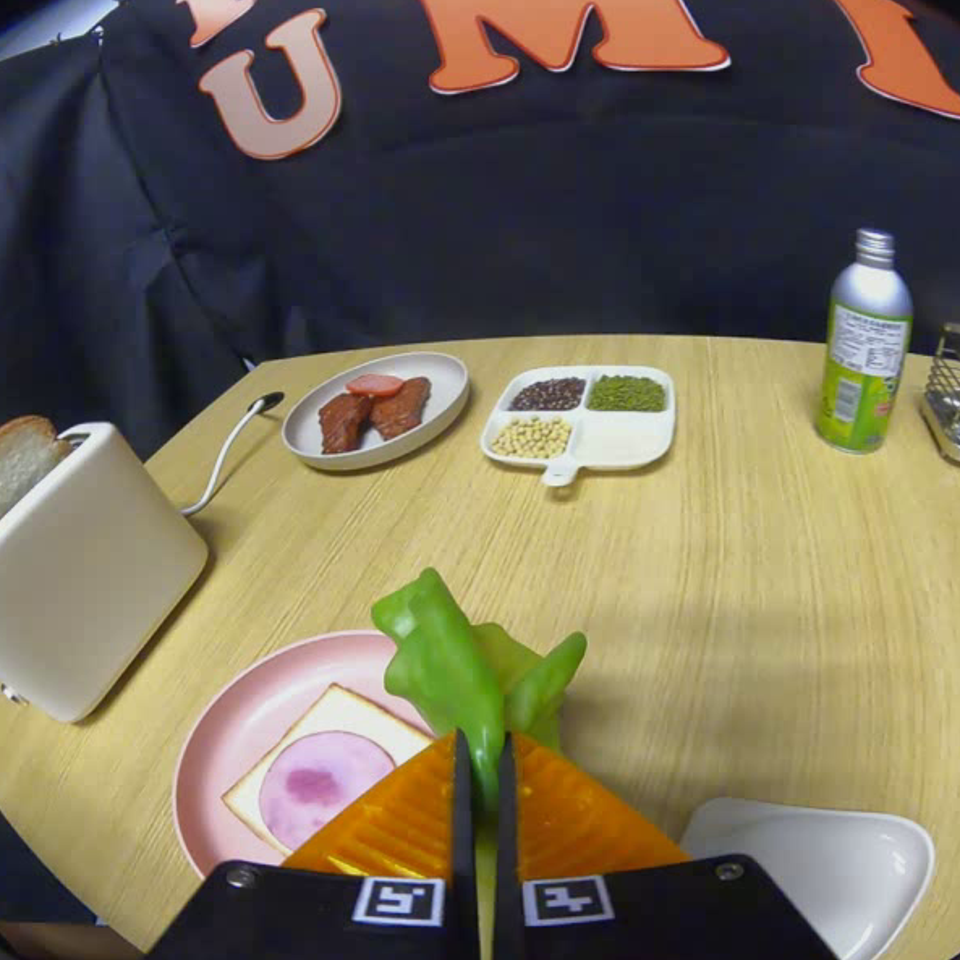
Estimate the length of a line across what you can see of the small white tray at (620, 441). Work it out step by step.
True size: about 16.2 cm
Opposite edges: (484, 425), (674, 425)
Size in the image = 674 - 484 = 190 px
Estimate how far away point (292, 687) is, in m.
0.277
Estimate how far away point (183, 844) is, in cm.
18.1
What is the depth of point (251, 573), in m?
0.402
